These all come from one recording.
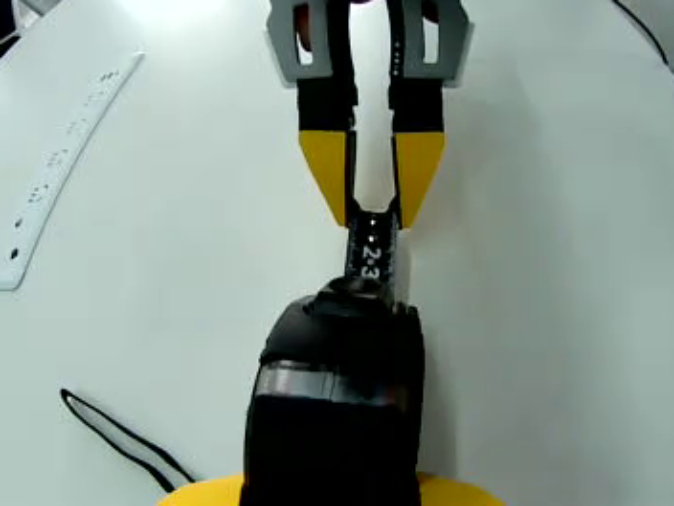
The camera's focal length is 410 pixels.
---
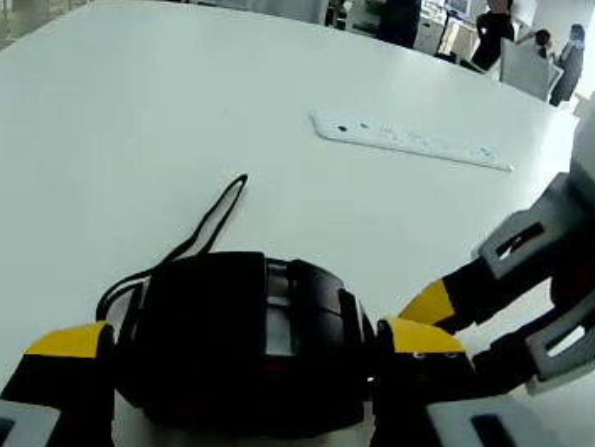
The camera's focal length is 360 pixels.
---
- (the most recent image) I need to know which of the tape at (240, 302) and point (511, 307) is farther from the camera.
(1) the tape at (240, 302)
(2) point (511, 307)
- 2
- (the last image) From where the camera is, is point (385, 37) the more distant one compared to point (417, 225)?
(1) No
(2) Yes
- 2
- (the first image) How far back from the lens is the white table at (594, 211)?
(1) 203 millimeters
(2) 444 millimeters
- 1
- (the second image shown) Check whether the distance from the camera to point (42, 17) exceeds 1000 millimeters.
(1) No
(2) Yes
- 2
